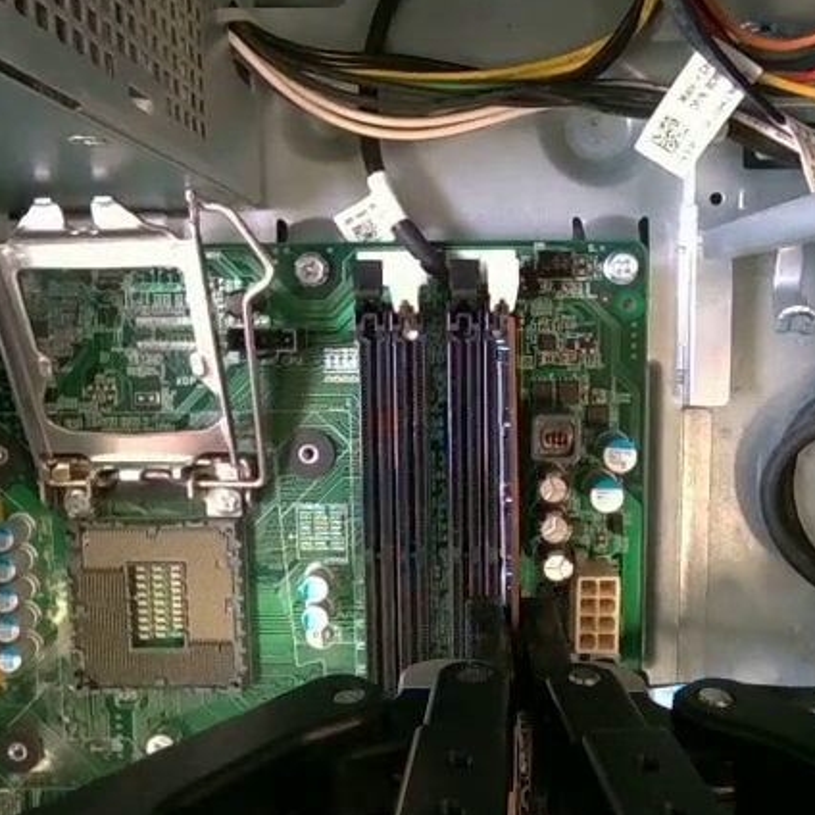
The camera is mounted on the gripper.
(1) After a quarter turn counterclockwise, is the ram @ [502, 494] below or above the open processor socket @ [154, 598]?
(A) above
(B) below
Solution: (A)
(2) If the open processor socket @ [154, 598] were moved slightly leftward in the frame, would it get farther from the ram @ [502, 494] in the image?
(A) no
(B) yes
Solution: (B)
